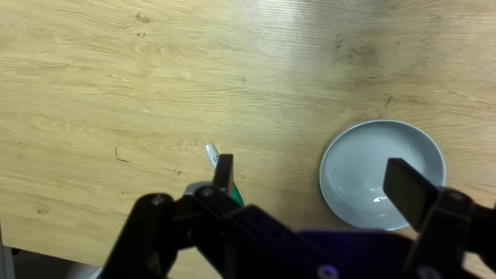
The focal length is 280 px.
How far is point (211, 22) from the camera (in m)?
0.47
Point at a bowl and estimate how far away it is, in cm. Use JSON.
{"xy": [376, 140], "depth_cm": 47.4}
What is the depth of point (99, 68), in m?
0.53
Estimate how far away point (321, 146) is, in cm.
49.6
